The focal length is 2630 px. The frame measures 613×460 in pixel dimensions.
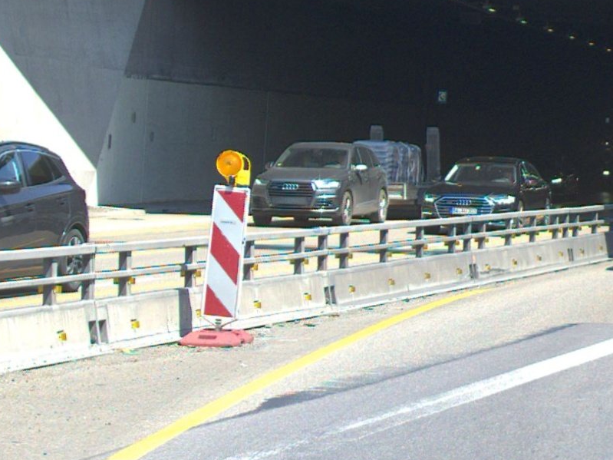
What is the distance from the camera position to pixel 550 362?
19.1 m

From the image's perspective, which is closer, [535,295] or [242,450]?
[242,450]

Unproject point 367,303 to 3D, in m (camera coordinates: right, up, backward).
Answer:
(0.59, -0.71, -25.54)

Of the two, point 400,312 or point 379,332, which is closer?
point 379,332

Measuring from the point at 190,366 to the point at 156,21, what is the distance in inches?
1741

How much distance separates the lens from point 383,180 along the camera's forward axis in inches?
2139

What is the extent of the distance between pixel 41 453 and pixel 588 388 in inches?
204

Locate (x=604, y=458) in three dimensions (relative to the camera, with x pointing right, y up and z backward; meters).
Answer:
(1.51, -1.15, -13.29)

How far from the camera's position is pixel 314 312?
947 inches

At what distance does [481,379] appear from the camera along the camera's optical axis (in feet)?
58.1

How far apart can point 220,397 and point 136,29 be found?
46.2 metres

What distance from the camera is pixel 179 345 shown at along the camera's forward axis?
20.2 metres

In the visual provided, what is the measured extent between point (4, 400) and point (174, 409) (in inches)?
43.1

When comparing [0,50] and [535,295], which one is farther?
[0,50]

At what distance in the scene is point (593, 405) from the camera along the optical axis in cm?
1603

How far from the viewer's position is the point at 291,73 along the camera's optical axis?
73511 mm

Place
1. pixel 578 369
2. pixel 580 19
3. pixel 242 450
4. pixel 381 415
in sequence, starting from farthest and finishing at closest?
1. pixel 580 19
2. pixel 578 369
3. pixel 381 415
4. pixel 242 450

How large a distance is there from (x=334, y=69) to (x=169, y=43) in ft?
51.8

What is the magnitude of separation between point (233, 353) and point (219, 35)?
1870 inches

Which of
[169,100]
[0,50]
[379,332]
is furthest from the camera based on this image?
[169,100]

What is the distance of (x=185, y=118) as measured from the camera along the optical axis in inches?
2535

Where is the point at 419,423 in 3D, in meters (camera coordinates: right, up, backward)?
(0.63, -1.08, -14.78)

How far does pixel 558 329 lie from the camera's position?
23057 millimetres
